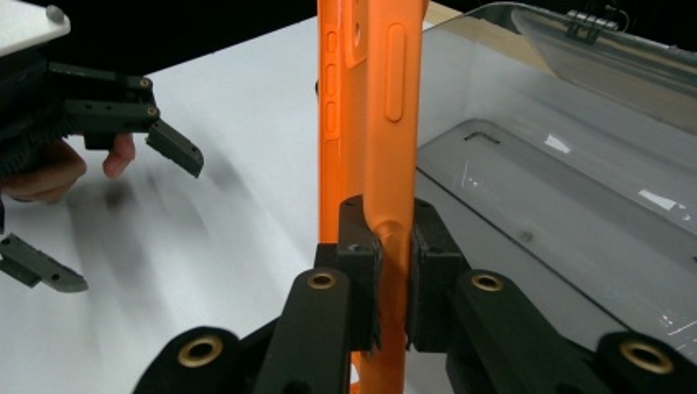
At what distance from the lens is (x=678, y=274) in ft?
0.684

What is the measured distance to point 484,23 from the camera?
0.265 meters

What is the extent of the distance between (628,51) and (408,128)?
22.7 cm

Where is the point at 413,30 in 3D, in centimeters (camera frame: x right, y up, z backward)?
(1.3, 3.3, -7.1)

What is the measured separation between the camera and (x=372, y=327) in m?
0.076

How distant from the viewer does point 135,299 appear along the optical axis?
0.228 meters

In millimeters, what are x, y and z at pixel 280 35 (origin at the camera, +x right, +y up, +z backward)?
(-90, 215, -474)

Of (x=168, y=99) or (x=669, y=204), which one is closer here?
(x=669, y=204)

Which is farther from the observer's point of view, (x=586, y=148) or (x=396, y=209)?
(x=586, y=148)

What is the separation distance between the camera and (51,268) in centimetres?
17.9

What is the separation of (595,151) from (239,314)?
29.1 cm

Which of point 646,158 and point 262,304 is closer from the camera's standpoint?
point 262,304

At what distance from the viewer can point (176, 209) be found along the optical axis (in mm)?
277

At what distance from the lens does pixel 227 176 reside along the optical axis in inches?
11.73

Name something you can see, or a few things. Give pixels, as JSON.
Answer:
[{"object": "clear box", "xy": [577, 164]}]

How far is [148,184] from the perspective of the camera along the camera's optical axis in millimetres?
299

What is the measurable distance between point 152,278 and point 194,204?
6.5 centimetres

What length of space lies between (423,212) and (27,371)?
0.819ft
